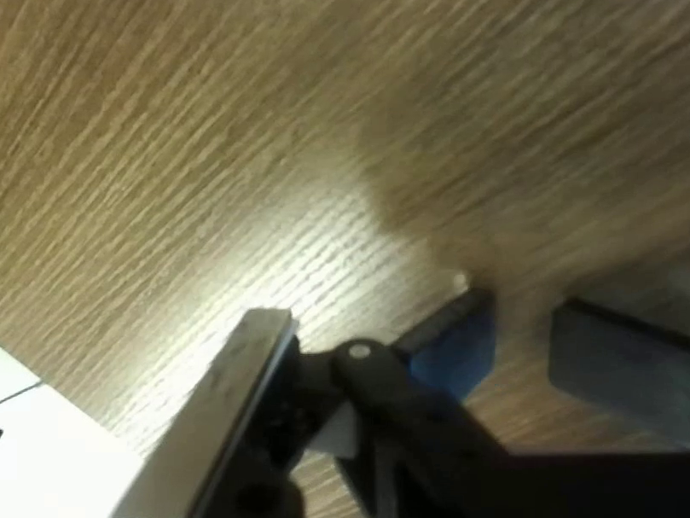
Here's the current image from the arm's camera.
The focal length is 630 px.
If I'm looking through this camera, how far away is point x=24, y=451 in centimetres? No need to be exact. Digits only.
151
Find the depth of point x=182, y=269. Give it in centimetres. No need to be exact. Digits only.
21
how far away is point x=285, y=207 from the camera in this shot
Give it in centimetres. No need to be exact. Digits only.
19
